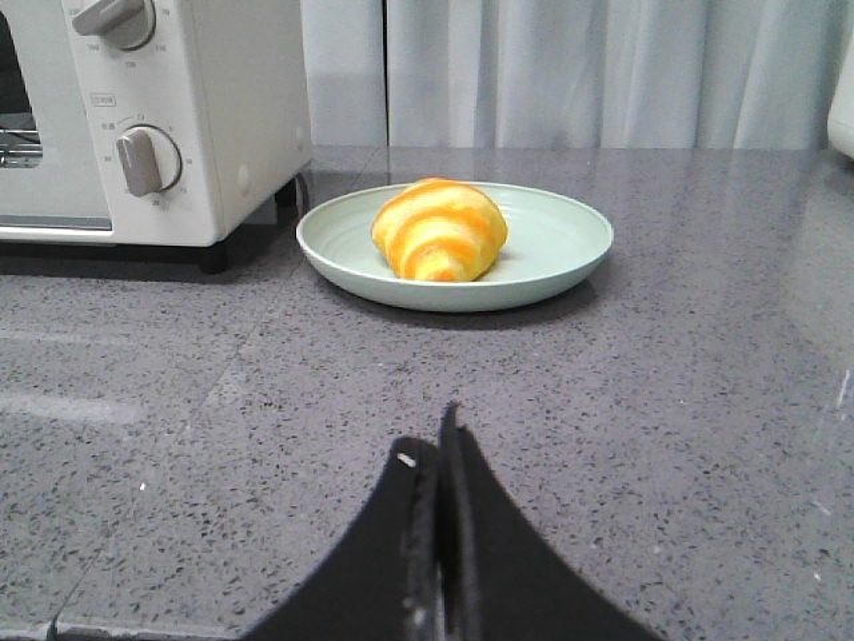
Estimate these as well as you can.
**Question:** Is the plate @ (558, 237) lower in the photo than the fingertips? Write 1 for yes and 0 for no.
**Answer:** 0

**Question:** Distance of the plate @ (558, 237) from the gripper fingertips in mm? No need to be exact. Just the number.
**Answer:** 349

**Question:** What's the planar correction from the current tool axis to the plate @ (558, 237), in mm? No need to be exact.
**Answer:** right: 86, down: 42

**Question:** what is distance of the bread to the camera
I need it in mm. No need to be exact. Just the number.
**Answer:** 373

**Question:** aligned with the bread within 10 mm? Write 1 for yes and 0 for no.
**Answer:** 0

